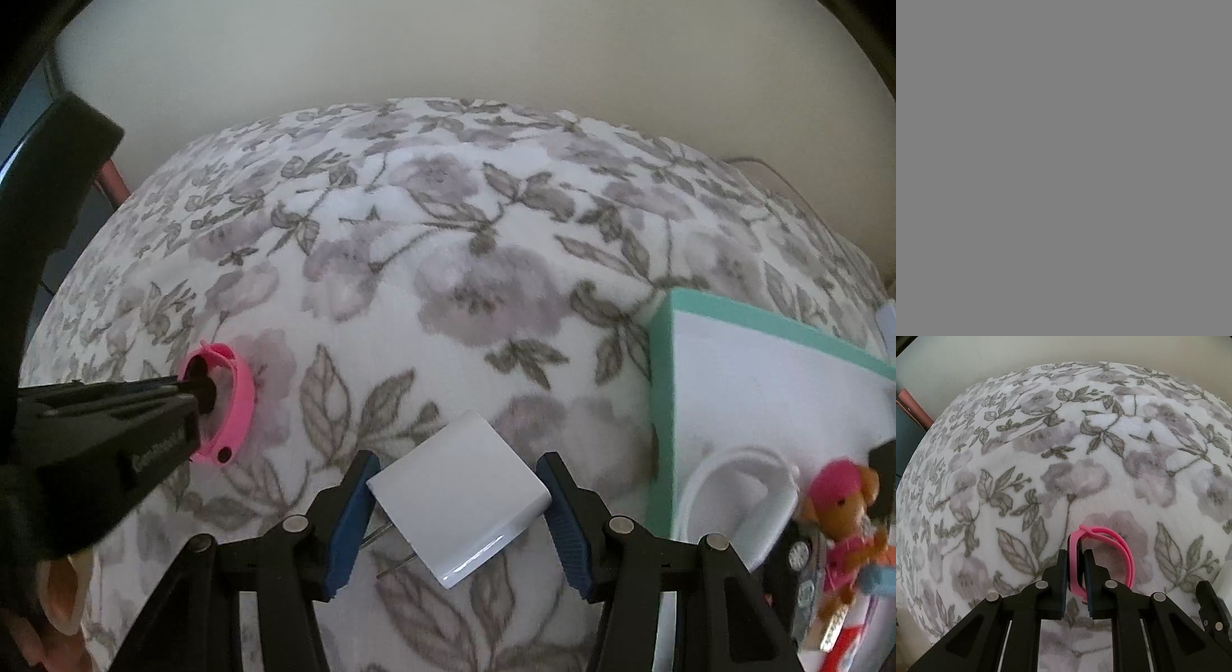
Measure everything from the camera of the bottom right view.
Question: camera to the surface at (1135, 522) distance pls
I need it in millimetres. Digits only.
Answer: 127

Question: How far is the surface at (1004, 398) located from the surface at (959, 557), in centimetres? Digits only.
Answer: 30.7

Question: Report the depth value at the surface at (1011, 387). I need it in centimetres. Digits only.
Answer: 28.2

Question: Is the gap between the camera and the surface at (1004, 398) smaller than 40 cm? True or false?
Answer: True.

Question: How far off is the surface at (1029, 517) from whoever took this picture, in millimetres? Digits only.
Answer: 152

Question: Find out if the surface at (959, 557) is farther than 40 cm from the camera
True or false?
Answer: False.

